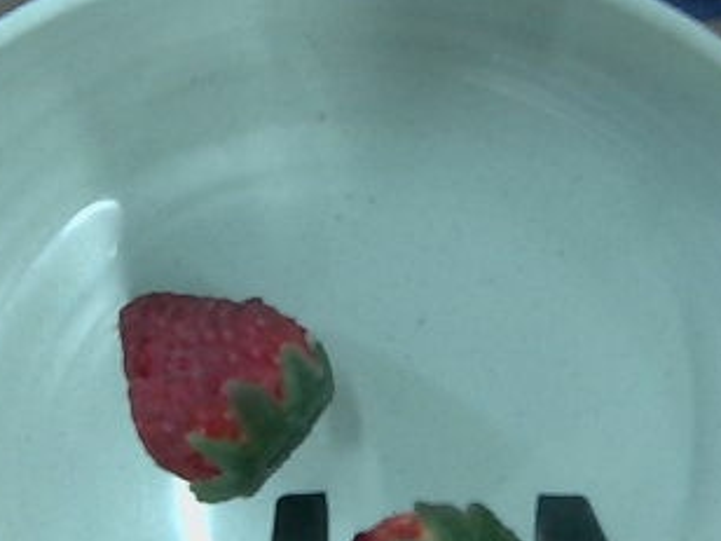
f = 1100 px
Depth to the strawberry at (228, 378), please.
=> 15.9 cm
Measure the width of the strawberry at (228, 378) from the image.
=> 3.4 cm
